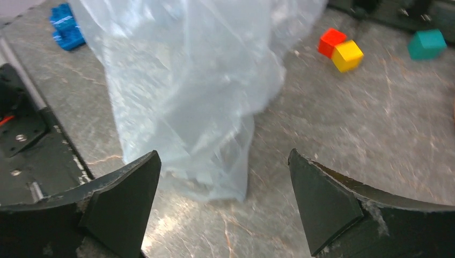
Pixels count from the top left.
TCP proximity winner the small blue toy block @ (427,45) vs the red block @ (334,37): The red block.
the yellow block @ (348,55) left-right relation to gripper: Right.
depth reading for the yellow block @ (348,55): 0.298 meters.
